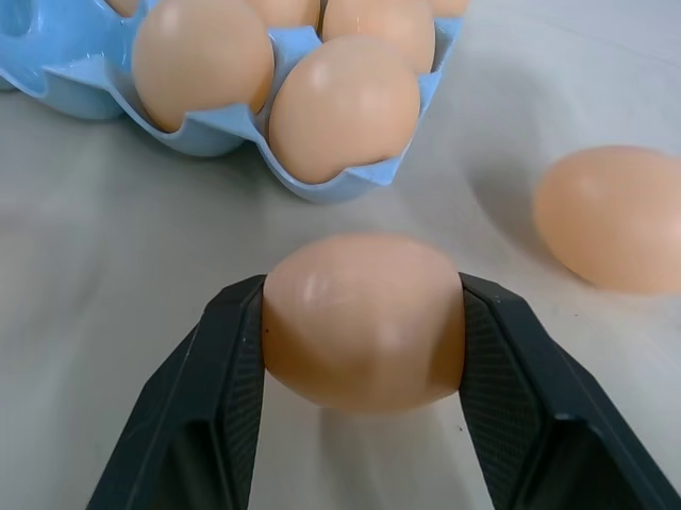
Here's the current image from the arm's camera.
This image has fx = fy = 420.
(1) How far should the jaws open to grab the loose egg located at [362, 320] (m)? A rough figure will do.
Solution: 0.04
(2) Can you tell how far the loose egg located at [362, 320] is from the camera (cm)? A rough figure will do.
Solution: 8
